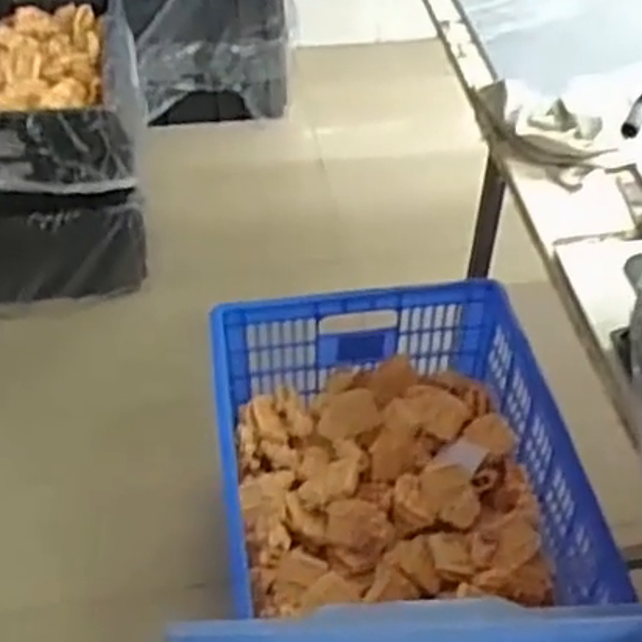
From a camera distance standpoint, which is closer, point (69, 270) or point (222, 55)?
point (69, 270)

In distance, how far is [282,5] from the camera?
213.9cm

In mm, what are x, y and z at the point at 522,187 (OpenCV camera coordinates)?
(219, -144, 961)

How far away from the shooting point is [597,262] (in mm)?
854

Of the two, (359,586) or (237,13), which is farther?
(237,13)

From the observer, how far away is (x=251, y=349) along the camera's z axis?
1.350 meters

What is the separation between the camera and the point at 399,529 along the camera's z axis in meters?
1.208

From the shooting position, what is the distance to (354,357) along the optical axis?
140.7cm

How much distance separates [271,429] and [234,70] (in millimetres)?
1138

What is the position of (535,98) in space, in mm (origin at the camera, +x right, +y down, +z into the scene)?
(239, -246, 994)

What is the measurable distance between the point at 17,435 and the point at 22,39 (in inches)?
30.70

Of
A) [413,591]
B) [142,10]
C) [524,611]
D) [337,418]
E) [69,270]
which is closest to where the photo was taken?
[524,611]

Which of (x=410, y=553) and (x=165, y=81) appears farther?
(x=165, y=81)

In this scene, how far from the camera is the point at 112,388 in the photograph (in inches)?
67.37

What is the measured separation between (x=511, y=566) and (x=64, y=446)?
0.841m

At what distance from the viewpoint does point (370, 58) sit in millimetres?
2301

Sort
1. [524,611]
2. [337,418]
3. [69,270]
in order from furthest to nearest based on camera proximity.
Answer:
1. [69,270]
2. [337,418]
3. [524,611]

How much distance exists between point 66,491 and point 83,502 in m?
0.035

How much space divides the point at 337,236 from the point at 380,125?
34.3 cm

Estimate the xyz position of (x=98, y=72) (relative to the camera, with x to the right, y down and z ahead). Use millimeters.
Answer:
(-414, -462, 1706)

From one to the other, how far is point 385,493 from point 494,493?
155 mm

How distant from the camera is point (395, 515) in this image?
1220mm

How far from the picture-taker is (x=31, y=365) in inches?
65.05
